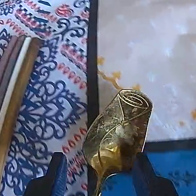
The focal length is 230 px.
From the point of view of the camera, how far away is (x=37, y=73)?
0.15 meters

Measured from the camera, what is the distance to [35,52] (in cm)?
16.0

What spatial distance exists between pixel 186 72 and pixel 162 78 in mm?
17

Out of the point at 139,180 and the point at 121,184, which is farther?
the point at 121,184

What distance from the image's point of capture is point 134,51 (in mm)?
148

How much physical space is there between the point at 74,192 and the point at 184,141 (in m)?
0.07

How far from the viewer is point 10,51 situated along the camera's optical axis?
16.4cm

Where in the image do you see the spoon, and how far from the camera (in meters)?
(121, 129), 0.115 meters

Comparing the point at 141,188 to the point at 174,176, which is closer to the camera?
the point at 141,188

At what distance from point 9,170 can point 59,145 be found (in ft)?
0.13

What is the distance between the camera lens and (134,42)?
0.15 m

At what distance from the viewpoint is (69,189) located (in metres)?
0.12

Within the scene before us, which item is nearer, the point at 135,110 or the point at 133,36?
the point at 135,110

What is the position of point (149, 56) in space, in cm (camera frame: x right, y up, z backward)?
(3.3, 2.7, -14.5)

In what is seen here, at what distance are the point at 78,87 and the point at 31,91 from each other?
33 mm

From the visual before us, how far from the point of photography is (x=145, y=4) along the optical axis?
16.1 cm

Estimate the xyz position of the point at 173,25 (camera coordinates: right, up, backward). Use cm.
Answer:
(5.3, 5.1, -15.1)

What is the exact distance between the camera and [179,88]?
13.5 centimetres
